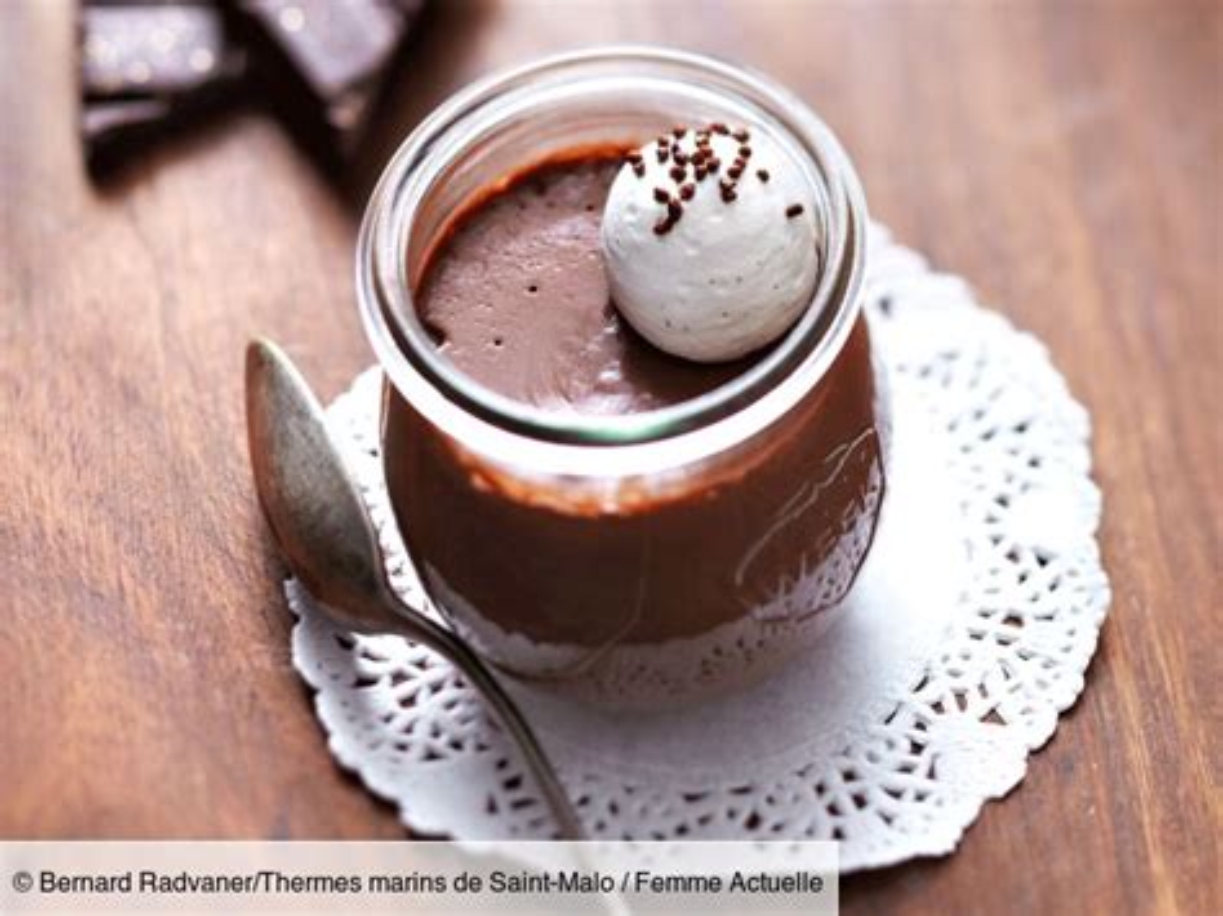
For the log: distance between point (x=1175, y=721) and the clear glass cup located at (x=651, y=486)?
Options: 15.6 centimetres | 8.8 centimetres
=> 8.8 centimetres
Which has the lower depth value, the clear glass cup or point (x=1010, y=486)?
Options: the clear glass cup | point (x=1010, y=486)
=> the clear glass cup
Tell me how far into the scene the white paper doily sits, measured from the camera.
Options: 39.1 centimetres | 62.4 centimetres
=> 39.1 centimetres
